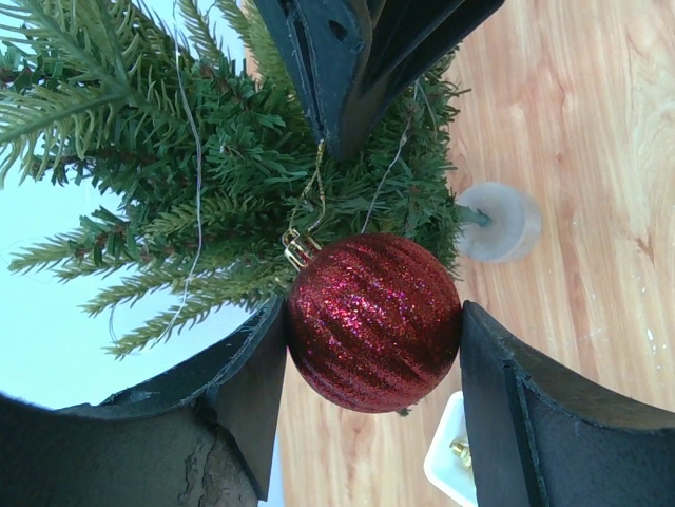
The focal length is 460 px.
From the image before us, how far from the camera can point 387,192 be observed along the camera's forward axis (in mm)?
183

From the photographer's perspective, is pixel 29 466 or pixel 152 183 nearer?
pixel 29 466

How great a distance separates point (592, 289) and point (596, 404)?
14.77 inches

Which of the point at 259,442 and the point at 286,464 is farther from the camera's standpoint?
the point at 286,464

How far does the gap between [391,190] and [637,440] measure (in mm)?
146

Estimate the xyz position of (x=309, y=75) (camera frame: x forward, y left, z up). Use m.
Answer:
(0.129, 0.008, 0.050)

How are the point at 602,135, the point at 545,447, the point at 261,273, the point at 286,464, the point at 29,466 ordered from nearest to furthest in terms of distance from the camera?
the point at 29,466 < the point at 545,447 < the point at 261,273 < the point at 602,135 < the point at 286,464

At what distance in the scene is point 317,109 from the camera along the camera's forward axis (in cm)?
14.3

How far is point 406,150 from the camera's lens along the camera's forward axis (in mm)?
182

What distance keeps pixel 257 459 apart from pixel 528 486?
0.058 meters

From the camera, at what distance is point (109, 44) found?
0.148m

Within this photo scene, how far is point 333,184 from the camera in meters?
0.176

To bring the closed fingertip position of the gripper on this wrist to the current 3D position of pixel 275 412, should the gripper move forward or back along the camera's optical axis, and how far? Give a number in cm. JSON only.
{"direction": "back", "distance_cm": 2.7}

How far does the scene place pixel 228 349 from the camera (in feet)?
0.338

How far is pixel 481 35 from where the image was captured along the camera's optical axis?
47.3cm

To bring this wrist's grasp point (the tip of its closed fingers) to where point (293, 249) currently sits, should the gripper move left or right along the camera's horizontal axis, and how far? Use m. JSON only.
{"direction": "left", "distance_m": 0.027}

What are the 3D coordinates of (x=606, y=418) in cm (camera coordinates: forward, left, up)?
(6.0, -3.8, -2.3)

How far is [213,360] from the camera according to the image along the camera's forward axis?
9.6 cm

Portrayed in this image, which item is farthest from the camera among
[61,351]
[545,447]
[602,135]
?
[61,351]

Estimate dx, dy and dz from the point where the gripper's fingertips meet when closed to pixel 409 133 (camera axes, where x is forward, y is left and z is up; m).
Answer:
(0.028, -0.016, 0.066)

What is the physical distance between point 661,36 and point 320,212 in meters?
0.380

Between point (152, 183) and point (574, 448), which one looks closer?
point (574, 448)

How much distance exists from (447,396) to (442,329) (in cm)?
39.1

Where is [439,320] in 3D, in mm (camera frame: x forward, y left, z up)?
(130, -30, -19)

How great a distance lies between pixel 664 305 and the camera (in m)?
0.354

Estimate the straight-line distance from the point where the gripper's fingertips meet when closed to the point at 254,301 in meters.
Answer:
0.085

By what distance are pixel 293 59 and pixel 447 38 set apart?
4.9 cm
